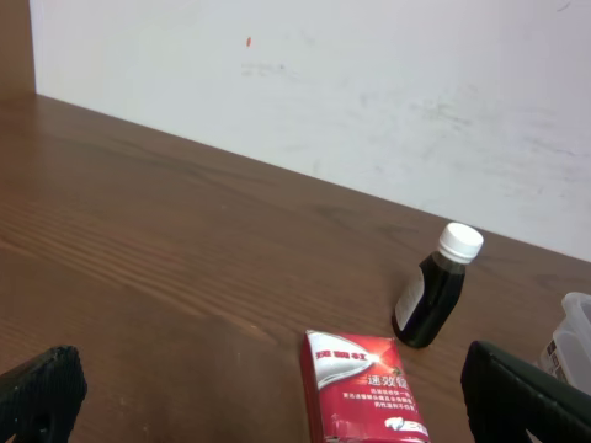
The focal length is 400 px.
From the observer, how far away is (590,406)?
0.07 meters

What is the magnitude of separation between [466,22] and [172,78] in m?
0.40

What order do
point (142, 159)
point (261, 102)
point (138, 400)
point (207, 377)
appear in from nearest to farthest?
point (138, 400)
point (207, 377)
point (142, 159)
point (261, 102)

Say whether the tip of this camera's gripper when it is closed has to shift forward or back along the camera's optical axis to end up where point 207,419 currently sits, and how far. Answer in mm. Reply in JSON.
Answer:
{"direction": "forward", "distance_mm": 160}

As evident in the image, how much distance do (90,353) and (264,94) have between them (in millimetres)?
424

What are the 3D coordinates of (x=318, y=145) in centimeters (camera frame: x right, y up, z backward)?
(3.2, 11.2, -59.5)

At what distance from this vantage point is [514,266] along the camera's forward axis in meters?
0.54

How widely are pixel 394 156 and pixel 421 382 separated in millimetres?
336

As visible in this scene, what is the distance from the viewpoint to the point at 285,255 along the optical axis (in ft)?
1.42

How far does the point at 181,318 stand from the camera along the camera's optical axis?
0.32m

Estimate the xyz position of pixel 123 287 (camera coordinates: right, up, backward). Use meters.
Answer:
(-0.148, -0.057, -0.332)

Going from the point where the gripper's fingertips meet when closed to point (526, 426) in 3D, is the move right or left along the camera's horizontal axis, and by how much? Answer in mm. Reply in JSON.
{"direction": "right", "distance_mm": 48}

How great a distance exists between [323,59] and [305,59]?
2.3 centimetres

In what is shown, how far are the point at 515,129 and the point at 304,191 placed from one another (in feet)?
0.93

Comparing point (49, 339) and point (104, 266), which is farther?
point (104, 266)

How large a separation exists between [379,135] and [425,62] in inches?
4.25

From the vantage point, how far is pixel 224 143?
2.041 feet

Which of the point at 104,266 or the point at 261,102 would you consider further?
the point at 261,102

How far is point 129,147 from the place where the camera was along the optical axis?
563mm

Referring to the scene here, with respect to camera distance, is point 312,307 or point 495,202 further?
point 495,202

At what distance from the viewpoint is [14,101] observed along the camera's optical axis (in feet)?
1.97

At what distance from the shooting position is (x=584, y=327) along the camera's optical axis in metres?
0.29

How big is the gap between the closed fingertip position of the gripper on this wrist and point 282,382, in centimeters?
21.7

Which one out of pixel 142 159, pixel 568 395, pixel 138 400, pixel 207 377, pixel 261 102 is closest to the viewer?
pixel 568 395

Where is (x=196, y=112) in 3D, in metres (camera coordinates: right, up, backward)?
(-0.154, 0.168, -0.608)

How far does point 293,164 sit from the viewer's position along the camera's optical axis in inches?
24.23

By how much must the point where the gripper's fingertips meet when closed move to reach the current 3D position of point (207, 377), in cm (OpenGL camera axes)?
(-5.5, -7.8, -18.7)
